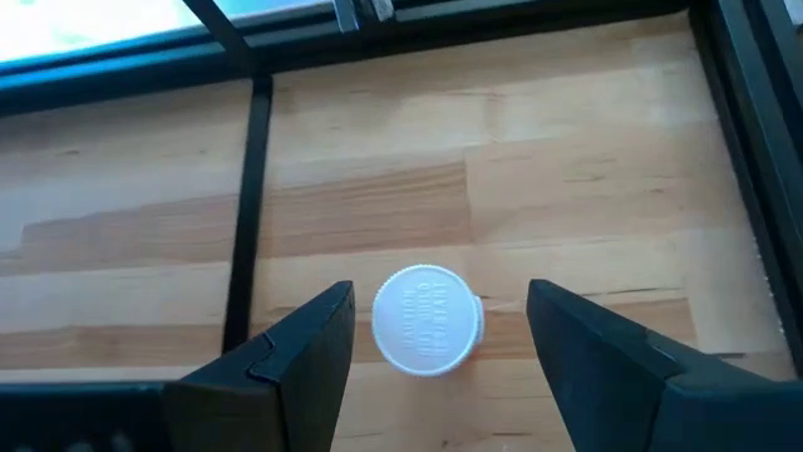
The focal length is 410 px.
* **gripper tip distance to the white-capped bottle seen at x=428, y=318:** 1.3 centimetres
